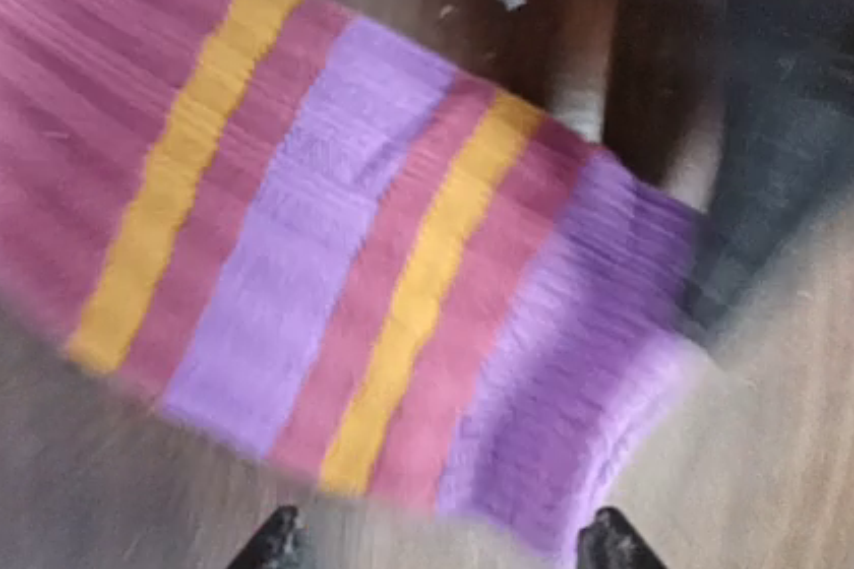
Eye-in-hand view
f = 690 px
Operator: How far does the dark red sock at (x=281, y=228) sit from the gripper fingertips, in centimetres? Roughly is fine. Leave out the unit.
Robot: 6
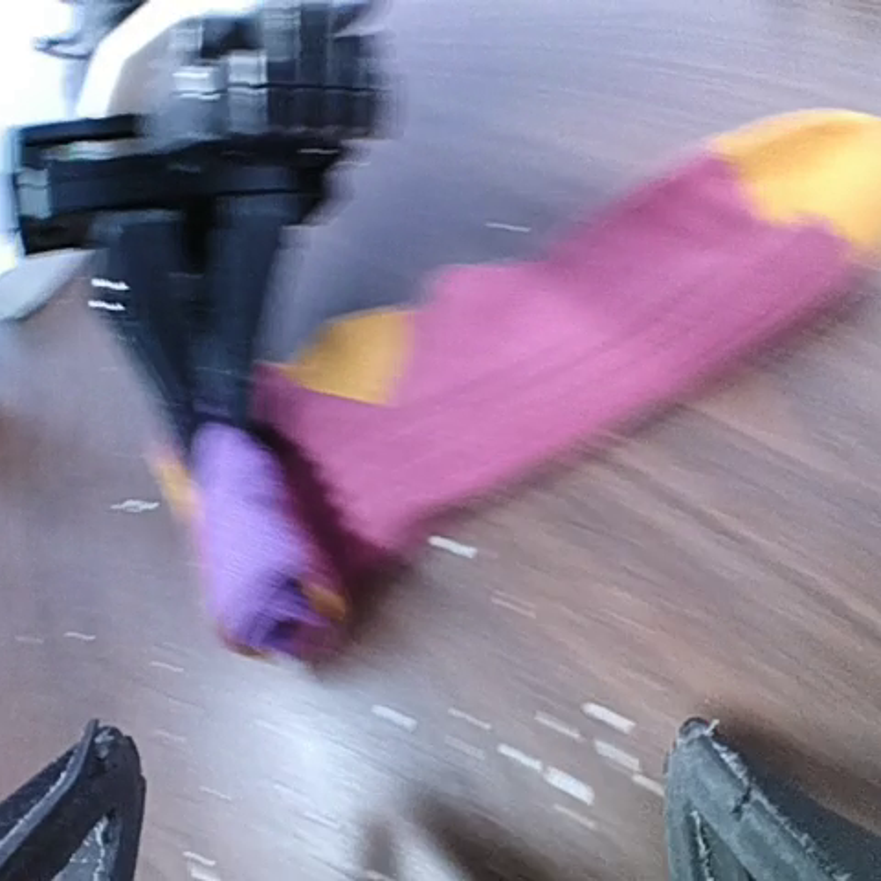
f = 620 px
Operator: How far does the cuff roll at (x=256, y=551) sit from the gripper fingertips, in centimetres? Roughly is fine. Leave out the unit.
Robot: 6
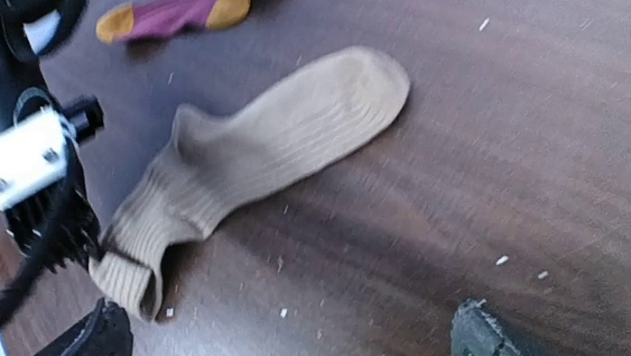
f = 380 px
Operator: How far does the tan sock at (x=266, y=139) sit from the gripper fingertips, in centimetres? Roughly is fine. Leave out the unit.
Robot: 15
